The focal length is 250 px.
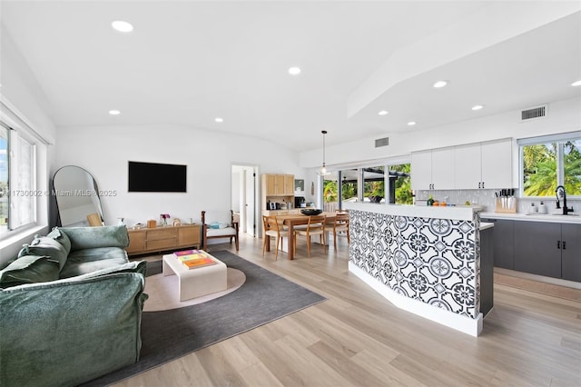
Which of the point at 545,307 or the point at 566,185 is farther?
the point at 566,185

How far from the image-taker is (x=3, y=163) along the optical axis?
2912mm

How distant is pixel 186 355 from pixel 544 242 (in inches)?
181

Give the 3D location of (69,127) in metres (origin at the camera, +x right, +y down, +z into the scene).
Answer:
(-4.17, -1.24, 4.72)

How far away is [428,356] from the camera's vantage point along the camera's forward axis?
1.95 meters

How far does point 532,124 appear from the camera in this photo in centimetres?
376

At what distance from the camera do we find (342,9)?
2.14m

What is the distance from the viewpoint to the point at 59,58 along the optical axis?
2.61 metres

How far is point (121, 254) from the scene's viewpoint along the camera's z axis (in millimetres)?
3477

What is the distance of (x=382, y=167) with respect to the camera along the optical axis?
20.7 feet

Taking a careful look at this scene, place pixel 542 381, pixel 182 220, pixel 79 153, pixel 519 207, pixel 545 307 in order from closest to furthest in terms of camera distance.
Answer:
pixel 542 381, pixel 545 307, pixel 519 207, pixel 79 153, pixel 182 220

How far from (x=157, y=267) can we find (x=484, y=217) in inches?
215

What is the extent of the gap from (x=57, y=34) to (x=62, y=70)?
799 millimetres

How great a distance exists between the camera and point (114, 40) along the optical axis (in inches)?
94.4

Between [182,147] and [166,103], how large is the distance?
172 centimetres

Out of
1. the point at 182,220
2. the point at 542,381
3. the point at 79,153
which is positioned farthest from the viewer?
the point at 182,220

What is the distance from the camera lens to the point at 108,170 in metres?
5.05

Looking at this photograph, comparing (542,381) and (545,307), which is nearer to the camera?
(542,381)

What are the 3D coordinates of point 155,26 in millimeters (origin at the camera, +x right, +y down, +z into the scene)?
(-1215, -1502, 2256)

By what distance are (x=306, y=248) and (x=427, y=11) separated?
4.55 metres

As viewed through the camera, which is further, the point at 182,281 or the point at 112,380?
the point at 182,281

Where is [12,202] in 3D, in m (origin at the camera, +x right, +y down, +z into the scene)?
(-3.37, 0.10, 3.03)

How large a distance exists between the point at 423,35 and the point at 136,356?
3.80m
